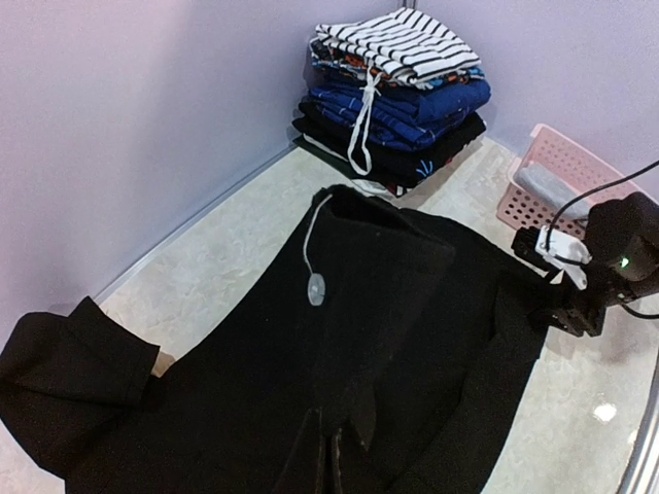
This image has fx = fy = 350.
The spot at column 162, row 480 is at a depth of 11.4 in.
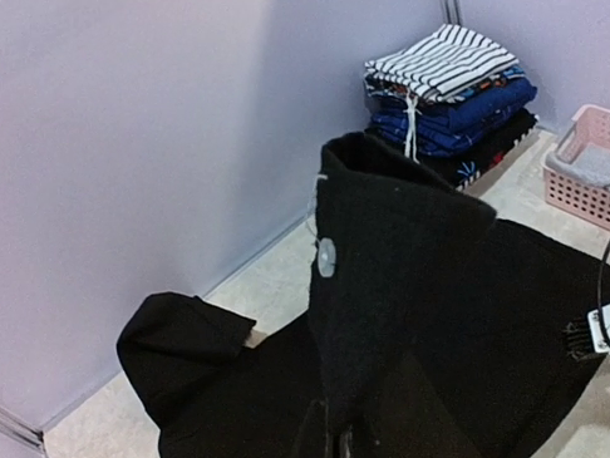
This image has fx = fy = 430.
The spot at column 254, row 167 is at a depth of 27.8 in.
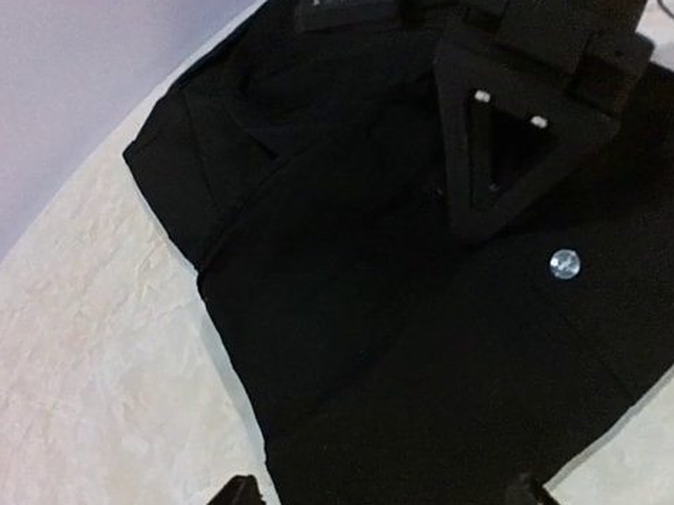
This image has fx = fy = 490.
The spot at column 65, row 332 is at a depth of 13.8 in.
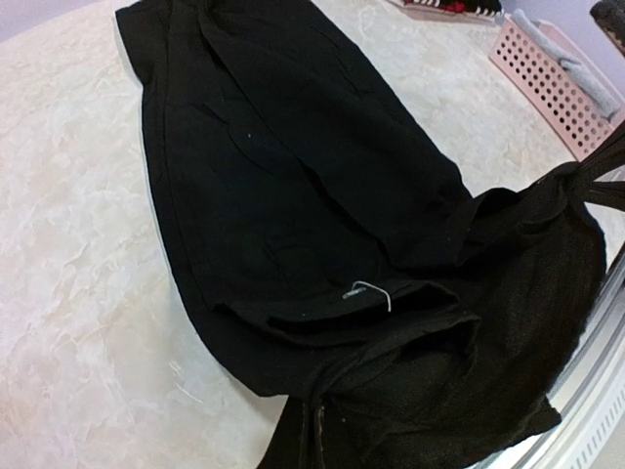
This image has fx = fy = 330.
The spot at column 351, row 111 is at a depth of 11.2 in.
